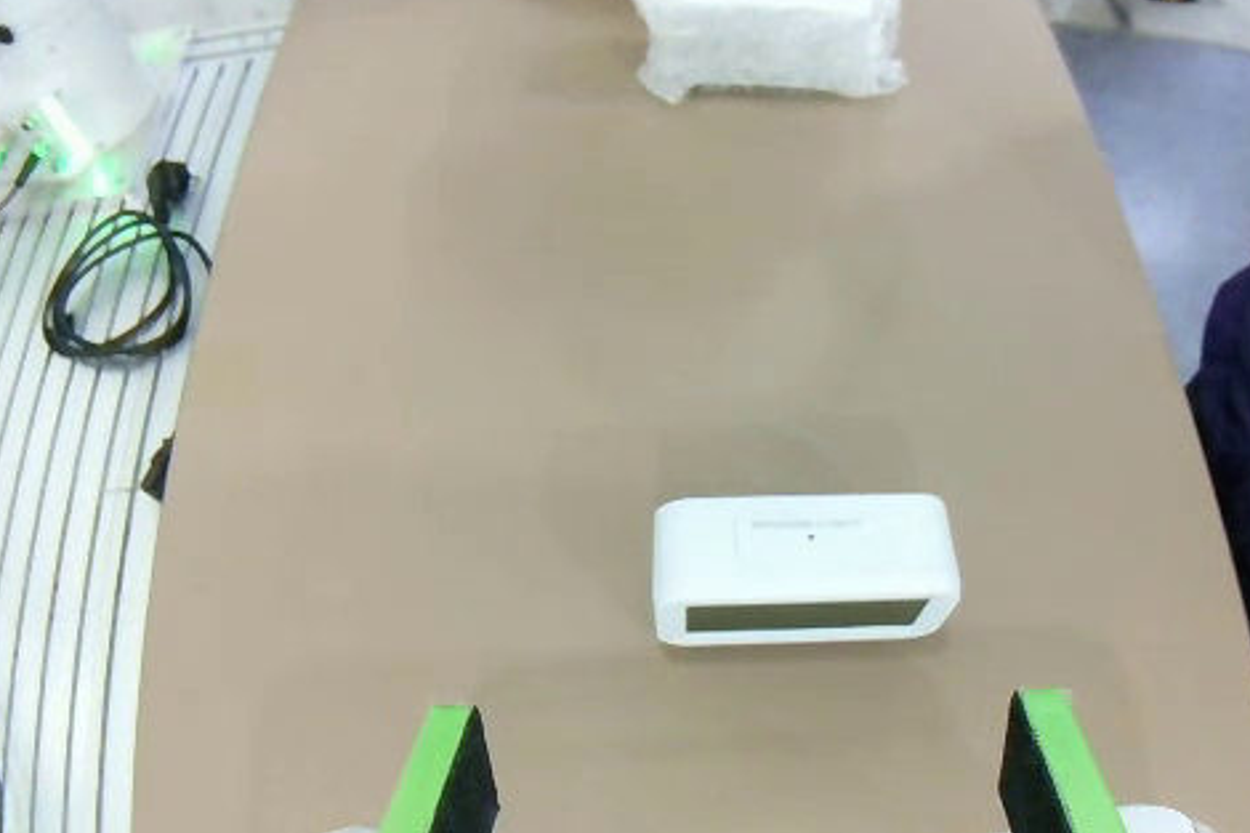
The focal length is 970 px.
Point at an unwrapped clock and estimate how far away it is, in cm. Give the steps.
Position in the image: (809, 568)
Edges: (652, 572), (958, 567)
Size in pixels = √((958 - 652)² + (572 - 567)²) = 306 px
Physical size ≈ 13.2 cm
Distance from the camera = focal length · physical size / size in pixels = 970 · 13.2 / 306 = 41.8 cm
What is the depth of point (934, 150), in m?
0.617
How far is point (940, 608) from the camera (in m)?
0.423
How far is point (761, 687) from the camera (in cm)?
45.5
